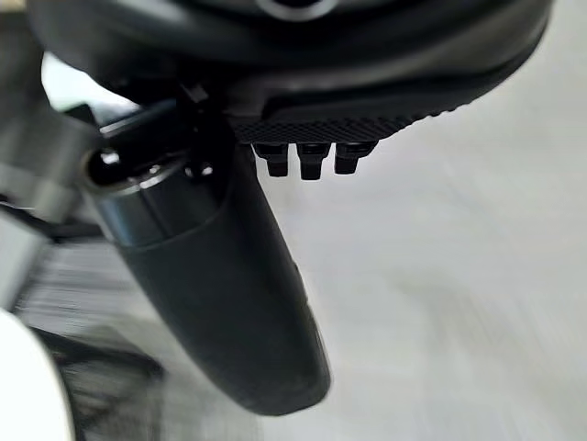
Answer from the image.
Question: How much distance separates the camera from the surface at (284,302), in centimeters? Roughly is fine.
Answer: 8 cm

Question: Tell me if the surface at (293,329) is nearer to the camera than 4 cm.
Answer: No

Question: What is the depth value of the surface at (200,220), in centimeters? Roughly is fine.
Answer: 6 cm

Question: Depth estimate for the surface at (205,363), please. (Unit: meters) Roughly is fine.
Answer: 0.08 m

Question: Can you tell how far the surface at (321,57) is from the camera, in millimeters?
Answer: 51 mm

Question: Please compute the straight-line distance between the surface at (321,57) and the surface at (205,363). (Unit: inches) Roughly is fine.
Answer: 3 in

